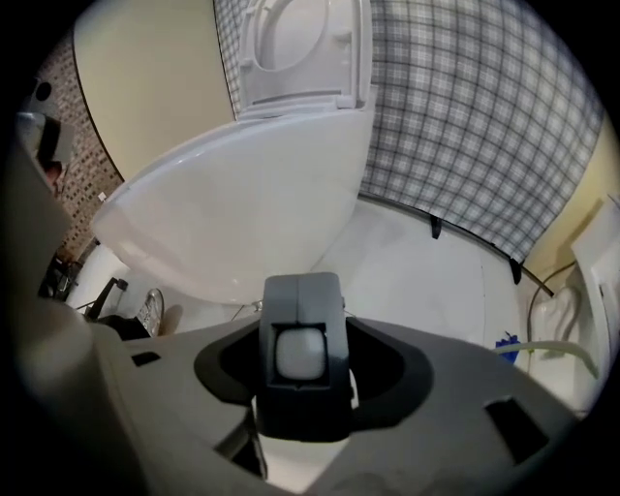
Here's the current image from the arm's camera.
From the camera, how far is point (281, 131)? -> 14.3cm
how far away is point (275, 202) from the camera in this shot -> 20.4cm
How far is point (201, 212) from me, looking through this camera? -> 12.9cm
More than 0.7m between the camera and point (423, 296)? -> no
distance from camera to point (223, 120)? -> 77.7cm
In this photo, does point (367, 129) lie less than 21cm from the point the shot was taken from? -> no
